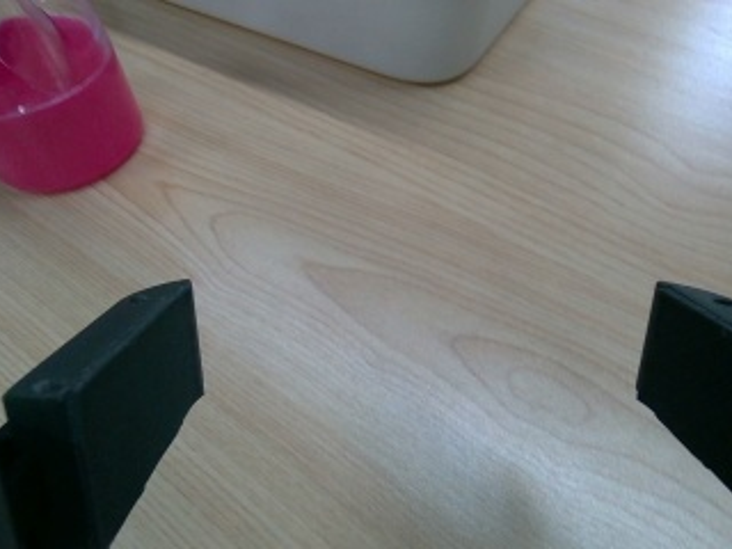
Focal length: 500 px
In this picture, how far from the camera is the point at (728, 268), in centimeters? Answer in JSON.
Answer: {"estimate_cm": 16.6}
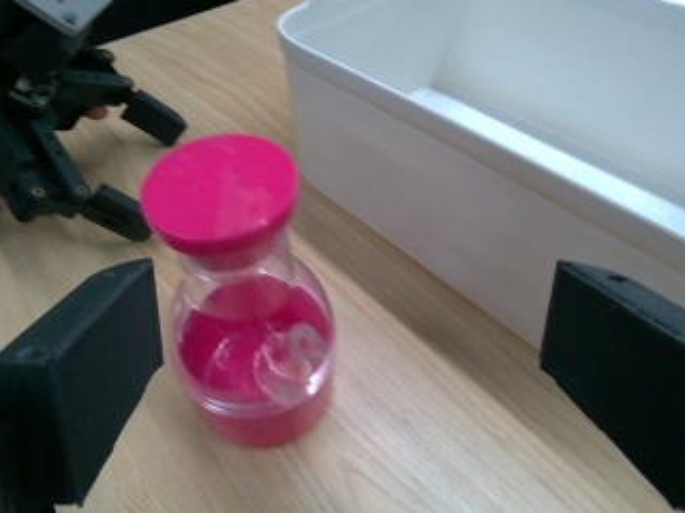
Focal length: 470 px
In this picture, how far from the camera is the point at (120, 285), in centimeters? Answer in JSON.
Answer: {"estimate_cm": 8.0}
